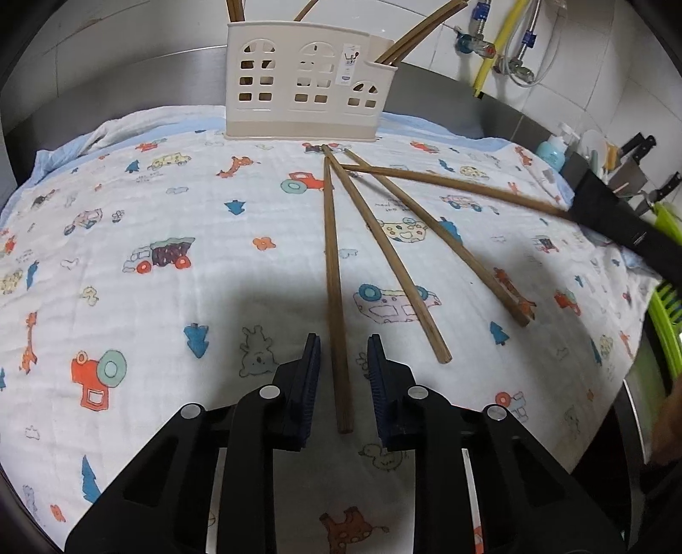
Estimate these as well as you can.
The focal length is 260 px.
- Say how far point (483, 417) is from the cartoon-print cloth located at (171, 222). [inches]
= 8.3
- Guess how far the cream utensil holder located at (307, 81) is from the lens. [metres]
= 0.221
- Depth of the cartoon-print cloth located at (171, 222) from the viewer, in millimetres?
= 159
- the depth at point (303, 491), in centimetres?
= 8.2
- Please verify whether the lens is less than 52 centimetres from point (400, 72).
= yes
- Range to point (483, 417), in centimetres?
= 6.3
